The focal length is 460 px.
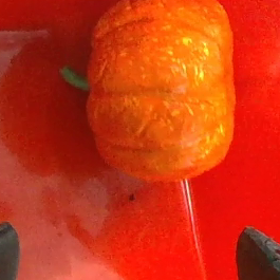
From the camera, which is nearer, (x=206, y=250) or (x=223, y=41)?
(x=223, y=41)

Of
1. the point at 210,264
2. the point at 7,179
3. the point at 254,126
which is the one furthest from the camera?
the point at 210,264

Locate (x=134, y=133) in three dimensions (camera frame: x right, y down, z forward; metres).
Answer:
(-0.002, -0.002, 0.158)

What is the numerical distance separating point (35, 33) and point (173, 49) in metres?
0.07

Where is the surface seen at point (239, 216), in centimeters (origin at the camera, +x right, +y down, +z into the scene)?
(5.1, 3.9, 23.3)

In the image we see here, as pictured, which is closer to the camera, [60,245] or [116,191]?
[60,245]

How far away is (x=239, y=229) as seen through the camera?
0.23 metres

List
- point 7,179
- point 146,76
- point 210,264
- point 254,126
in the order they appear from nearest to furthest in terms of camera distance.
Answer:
point 146,76 → point 7,179 → point 254,126 → point 210,264

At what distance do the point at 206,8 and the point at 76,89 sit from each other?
0.07 meters

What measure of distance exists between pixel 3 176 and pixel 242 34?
0.12 m

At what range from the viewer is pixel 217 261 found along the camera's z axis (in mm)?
249

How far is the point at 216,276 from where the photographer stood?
25.2 centimetres

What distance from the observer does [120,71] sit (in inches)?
6.12

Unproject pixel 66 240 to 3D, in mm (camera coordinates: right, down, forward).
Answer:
(-32, 44, 197)

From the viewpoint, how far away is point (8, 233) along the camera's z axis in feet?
0.45

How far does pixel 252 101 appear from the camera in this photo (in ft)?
0.70

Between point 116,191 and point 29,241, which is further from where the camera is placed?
point 116,191

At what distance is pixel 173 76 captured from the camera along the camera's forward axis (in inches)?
5.99

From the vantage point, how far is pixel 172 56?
0.502 feet

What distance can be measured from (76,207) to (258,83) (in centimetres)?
9.9

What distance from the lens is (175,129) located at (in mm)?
156

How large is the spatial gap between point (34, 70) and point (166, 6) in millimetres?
61

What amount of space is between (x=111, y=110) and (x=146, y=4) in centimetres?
3.9
